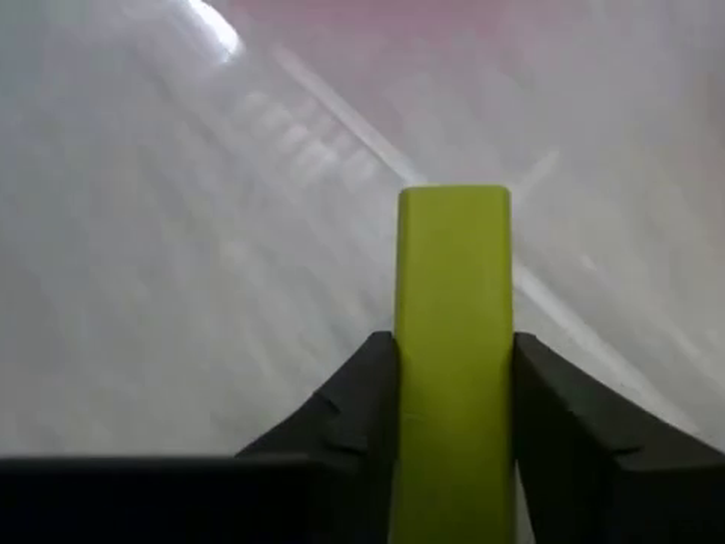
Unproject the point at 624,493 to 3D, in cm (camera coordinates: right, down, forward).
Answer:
(3.1, 2.6, 5.5)

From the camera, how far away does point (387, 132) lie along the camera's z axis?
141 millimetres

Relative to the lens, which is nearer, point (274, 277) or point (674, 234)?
point (674, 234)

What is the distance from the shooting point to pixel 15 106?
0.180 meters

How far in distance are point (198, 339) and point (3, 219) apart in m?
0.084

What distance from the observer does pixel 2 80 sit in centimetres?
18.5

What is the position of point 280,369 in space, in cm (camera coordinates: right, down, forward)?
(-2.1, 2.6, 13.1)

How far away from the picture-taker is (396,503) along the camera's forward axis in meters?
0.087

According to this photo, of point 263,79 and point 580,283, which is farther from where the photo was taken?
point 263,79

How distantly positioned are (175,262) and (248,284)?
0.025 m

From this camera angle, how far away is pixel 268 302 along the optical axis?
136 millimetres

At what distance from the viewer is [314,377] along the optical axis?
128 millimetres

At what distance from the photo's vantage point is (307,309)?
13.3cm

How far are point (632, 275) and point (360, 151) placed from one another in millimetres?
80

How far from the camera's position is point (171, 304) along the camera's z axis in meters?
0.144

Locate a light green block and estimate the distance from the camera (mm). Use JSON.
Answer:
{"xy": [452, 333], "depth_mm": 93}

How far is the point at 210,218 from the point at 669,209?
4.94 inches
